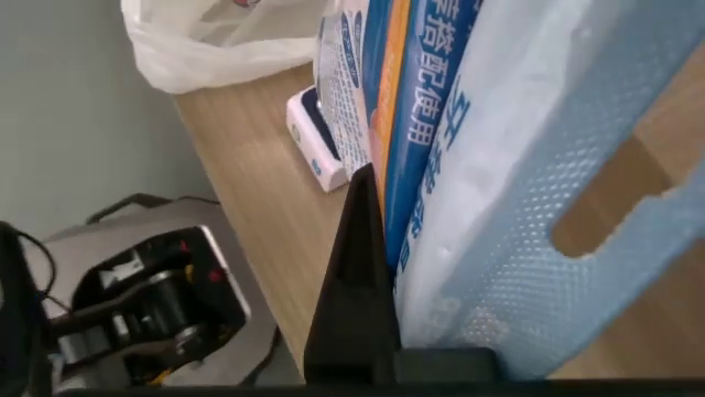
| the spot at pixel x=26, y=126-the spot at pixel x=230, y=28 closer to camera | the spot at pixel x=230, y=28 |
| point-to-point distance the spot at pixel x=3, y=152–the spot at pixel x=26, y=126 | 0.10 meters |
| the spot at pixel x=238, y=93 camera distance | 0.42 meters |
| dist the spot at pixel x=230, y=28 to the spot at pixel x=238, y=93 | 0.09 meters |
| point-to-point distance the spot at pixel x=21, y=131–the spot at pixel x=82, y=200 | 0.31 meters |
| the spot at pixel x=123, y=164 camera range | 1.12 meters |
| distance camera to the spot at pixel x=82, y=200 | 1.06 meters |
